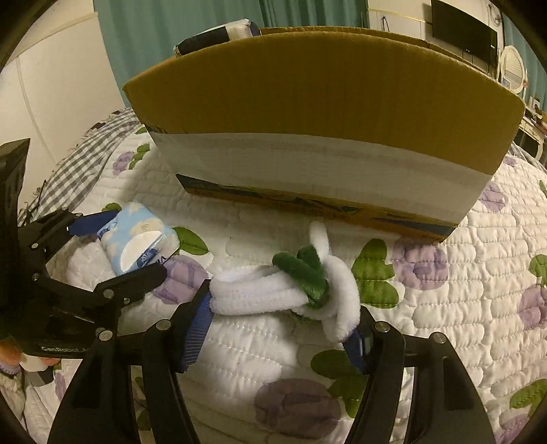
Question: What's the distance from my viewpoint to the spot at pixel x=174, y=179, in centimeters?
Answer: 19.7

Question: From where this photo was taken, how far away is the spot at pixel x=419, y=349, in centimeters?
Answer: 5.7

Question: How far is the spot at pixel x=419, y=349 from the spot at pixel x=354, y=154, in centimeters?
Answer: 8.9

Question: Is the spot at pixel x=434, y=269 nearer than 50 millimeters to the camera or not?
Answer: no

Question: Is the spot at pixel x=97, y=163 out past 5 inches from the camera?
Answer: yes

